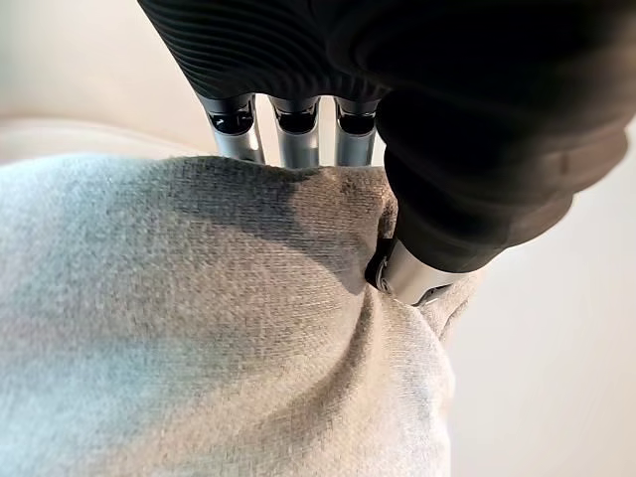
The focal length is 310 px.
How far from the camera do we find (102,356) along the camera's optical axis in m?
0.102

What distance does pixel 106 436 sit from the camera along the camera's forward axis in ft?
0.319

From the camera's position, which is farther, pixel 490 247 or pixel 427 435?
pixel 427 435

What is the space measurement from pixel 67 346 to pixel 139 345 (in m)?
0.024

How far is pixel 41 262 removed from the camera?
10.3 cm

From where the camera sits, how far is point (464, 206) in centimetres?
6.0

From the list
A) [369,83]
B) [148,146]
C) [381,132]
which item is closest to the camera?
[381,132]

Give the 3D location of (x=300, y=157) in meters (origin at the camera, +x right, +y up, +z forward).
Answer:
(-0.011, 0.045, 0.142)

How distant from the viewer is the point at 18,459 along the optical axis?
3.68 inches

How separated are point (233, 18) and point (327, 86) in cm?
3.0

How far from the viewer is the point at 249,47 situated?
2.75 inches

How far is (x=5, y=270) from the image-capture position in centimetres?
10.1

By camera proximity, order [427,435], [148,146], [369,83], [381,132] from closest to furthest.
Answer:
1. [381,132]
2. [369,83]
3. [427,435]
4. [148,146]

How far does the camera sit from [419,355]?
119 millimetres

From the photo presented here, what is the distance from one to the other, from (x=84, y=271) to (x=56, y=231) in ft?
0.052

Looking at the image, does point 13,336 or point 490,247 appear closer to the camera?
point 490,247

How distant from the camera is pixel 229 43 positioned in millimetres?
70

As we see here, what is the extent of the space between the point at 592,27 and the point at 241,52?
0.214 feet

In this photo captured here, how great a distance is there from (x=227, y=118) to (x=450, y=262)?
0.083m

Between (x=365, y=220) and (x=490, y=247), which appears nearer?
(x=490, y=247)

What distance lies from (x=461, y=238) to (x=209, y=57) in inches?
2.88

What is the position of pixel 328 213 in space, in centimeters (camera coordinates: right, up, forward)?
(0.1, 1.2, 8.6)

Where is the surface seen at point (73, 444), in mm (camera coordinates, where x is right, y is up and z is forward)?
(-78, -59, 96)
